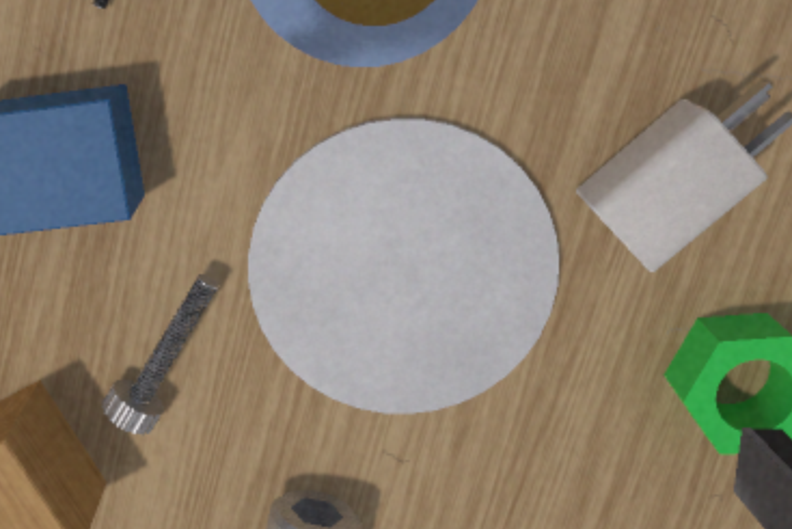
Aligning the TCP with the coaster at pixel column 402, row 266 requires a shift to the right.
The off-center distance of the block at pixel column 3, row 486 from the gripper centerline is 0.085 m left.
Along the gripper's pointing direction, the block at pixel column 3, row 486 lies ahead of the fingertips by 0.169 m.
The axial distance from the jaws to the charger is 0.175 m.
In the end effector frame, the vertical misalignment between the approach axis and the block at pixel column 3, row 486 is 0.101 m down.
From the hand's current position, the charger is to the right.
